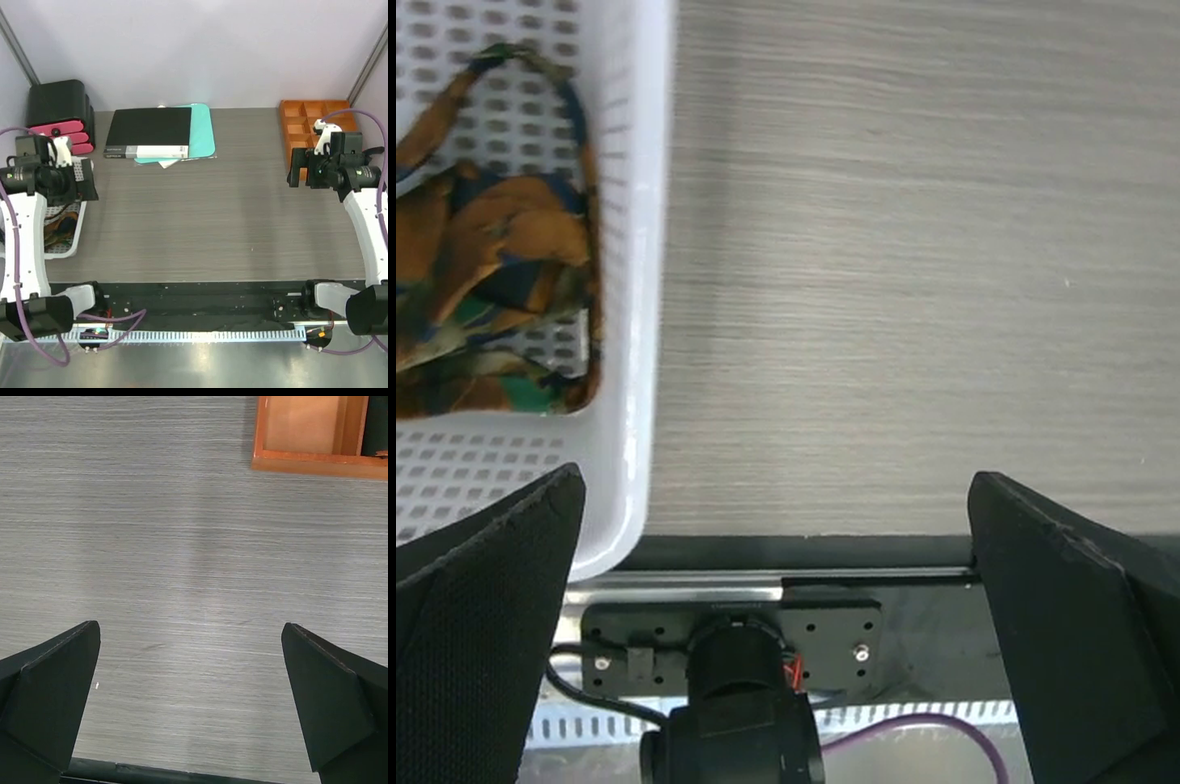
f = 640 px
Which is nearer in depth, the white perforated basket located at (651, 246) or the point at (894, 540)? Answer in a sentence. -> The white perforated basket located at (651, 246) is the nearer one.
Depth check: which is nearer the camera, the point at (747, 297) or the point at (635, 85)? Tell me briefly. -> Going with the point at (635, 85).
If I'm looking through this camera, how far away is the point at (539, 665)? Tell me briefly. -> Close to 0.120 metres.
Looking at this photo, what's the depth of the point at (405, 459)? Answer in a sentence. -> It's about 0.321 metres away.
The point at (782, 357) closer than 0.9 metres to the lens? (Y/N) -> Y
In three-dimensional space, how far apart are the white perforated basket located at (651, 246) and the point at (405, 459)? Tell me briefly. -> About 0.182 metres, straight-line.
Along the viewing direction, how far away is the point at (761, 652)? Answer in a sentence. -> I'd estimate 0.392 metres.
